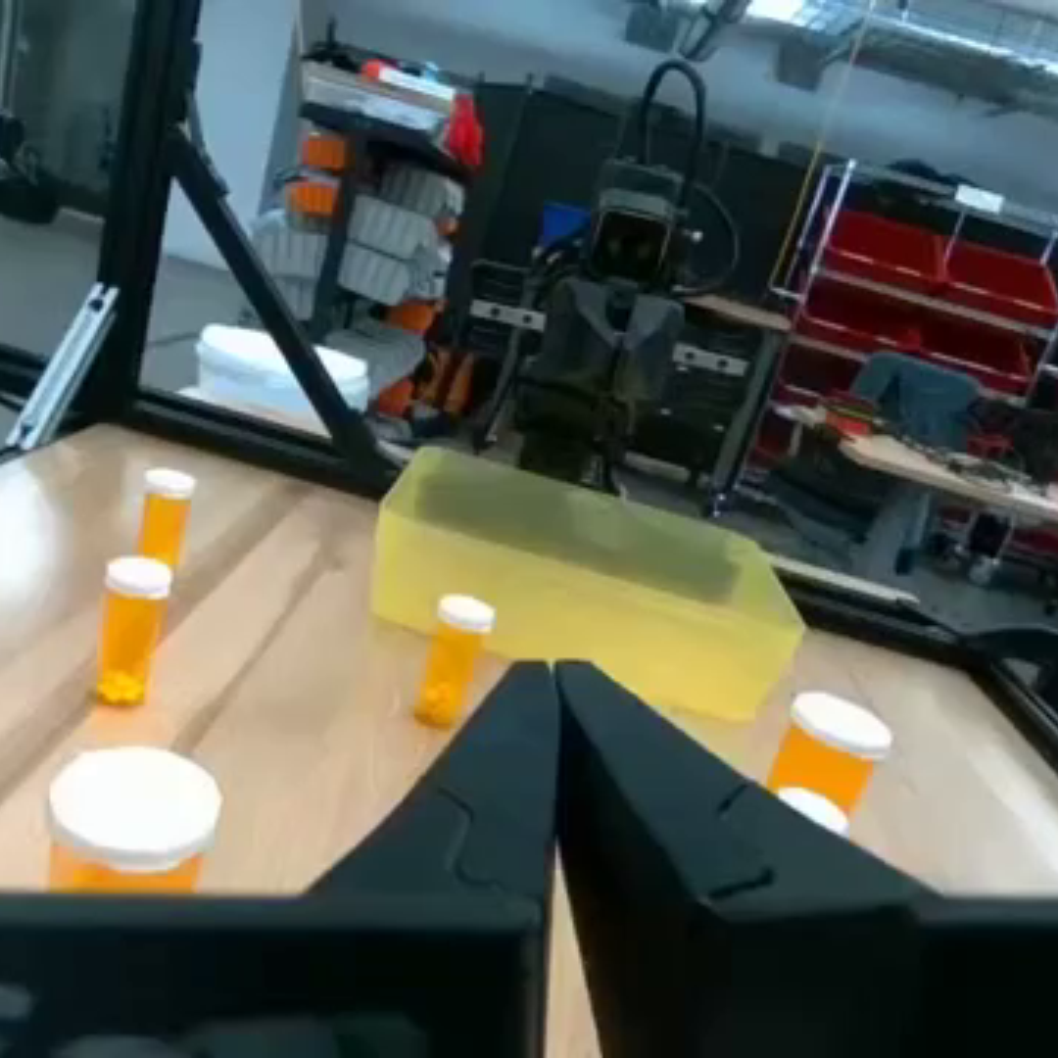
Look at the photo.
If someone looked at this image through the back of the sheet, on which side of the small amber medicine bottle located at x=465, y=615 would they see the white cap located at x=133, y=803, left or right?
Right

If you listed the objects in the order a Hebrew reader scans a line, which comes last, the white cap located at x=133, y=803 or the small amber medicine bottle located at x=465, y=615?
The white cap

Zoomed in at the top of this image and scrolling down, which of the small amber medicine bottle located at x=465, y=615 or the white cap located at x=133, y=803 comes into view first?
The small amber medicine bottle

